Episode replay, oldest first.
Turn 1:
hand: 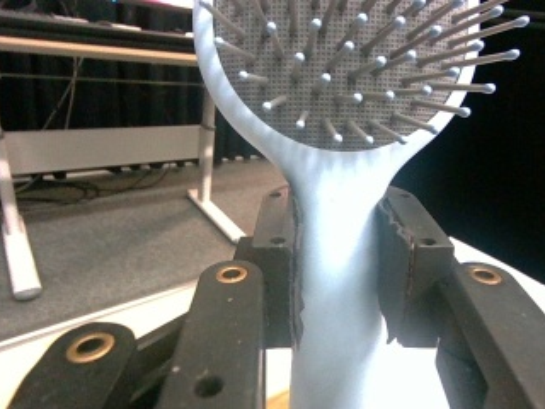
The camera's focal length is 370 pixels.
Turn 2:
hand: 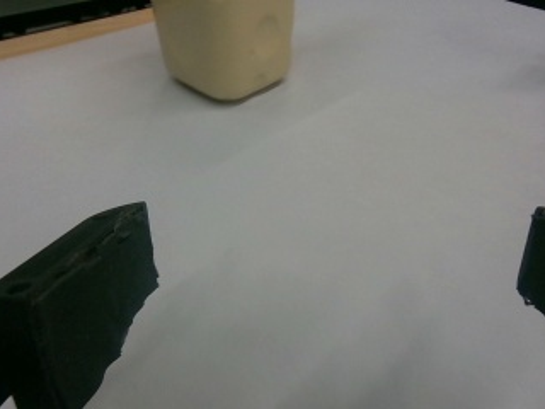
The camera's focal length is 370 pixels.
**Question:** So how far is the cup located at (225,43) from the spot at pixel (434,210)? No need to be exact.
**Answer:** Approx. 17 centimeters.

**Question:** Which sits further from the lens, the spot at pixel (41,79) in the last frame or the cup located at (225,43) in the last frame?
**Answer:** The spot at pixel (41,79) in the last frame.

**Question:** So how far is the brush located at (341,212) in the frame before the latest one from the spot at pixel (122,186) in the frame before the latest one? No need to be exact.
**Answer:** Approx. 203 centimeters.

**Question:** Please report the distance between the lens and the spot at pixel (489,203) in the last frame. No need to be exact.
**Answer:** Approx. 22 centimeters.

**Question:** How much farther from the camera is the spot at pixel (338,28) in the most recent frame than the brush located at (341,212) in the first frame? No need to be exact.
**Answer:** 32 centimeters.

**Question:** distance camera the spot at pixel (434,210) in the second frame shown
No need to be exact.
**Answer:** Approx. 21 centimeters.

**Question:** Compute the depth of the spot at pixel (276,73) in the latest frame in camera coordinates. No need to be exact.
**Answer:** Approx. 30 centimeters.

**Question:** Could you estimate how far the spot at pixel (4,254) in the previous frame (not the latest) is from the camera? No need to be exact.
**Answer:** Approx. 138 centimeters.

